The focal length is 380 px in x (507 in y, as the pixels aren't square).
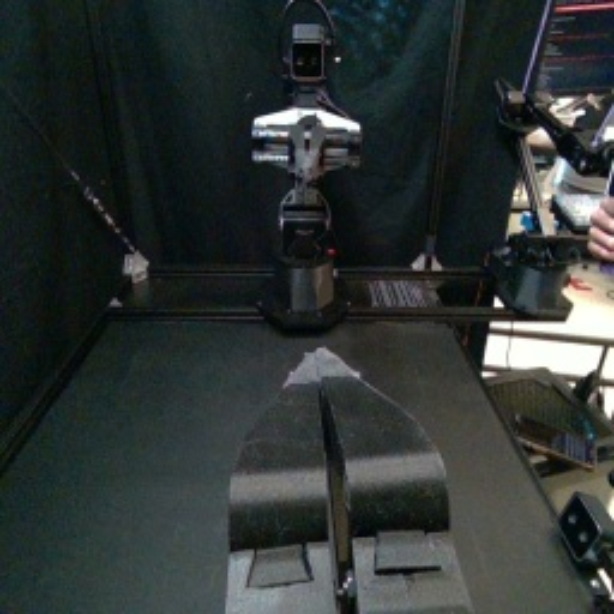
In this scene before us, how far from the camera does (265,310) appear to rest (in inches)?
30.82

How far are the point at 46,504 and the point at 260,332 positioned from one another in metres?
0.40

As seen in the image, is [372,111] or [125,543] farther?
[372,111]

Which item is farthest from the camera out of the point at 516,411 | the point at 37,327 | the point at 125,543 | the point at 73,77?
the point at 516,411

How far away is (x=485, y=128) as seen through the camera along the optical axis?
2.969ft

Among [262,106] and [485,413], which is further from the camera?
[262,106]

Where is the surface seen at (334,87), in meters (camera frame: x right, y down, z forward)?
(0.065, -0.388, 0.865)

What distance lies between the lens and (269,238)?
963 mm

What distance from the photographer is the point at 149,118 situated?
33.59 inches

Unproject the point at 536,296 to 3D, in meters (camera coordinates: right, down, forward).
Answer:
(0.560, -0.028, 0.909)

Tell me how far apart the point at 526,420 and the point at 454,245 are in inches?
15.56

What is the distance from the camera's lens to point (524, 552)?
1.525 feet

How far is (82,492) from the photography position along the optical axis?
461 millimetres

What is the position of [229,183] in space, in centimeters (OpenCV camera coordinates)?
(-18.8, -23.3, 91.3)

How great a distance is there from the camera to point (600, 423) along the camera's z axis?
3.326ft

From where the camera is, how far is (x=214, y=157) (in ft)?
2.92

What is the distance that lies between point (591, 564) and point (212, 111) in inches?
35.29

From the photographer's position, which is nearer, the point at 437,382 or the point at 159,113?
the point at 437,382

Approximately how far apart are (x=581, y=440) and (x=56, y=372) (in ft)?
3.79

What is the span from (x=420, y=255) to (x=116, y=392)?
30.26 inches

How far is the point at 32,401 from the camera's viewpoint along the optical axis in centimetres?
56.4

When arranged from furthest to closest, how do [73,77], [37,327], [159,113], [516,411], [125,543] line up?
[516,411], [159,113], [73,77], [37,327], [125,543]

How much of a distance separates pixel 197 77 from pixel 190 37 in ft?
0.20
